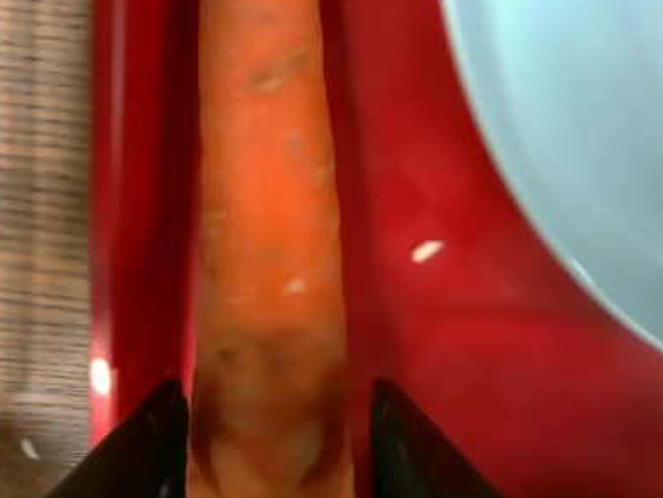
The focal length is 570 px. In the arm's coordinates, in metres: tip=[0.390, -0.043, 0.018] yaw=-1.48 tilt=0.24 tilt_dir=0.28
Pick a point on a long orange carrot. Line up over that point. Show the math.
Long orange carrot: at (268, 437)
Going straight down, the gripper lands at: (277, 406)
Error right in the image: about 0.000 m
Error up in the image: about 0.006 m (measured in the arm's xy plane; from this camera angle, the point appears below the landing spot)
Image right, in the arm's axes = (cos(yaw), sin(yaw)) = (cos(-1.48), sin(-1.48)) = (0.091, -0.996)
Image up, in the arm's axes = (-sin(yaw), cos(yaw)) = (0.996, 0.091)
Move = error right * image right + error up * image up = 0.000 * (0.091, -0.996) + 0.006 * (0.996, 0.091) = (0.006, 0.001) m
New position = tip + move = (0.390, -0.043) + (0.006, 0.001) = (0.396, -0.042) m
Length of the move = sqrt(0.006^2 + 0.001^2) = 0.006 m
Already lined up (within 0.02 m)? 0.006 < 0.02, so yes
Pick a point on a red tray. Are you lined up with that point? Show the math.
Red tray: at (604, 437)
Going straight down, the gripper lands at: (277, 406)
Error right in the image: about 0.069 m
Error up in the image: about -0.020 m
Image right, in the arm's axes = (cos(yaw), sin(yaw)) = (cos(-1.48), sin(-1.48)) = (0.091, -0.996)
Image up, in the arm's axes = (-sin(yaw), cos(yaw)) = (0.996, 0.091)
Move = error right * image right + error up * image up = 0.069 * (0.091, -0.996) + (-0.020) * (0.996, 0.091) = (-0.014, -0.071) m
New position = tip + move = (0.390, -0.043) + (-0.014, -0.071) = (0.376, -0.114) m
Length of the move = sqrt((-0.014)^2 + (-0.071)^2) = 0.072 m
Lined up (within 0.02 m)? 0.072 >= 0.02, so no
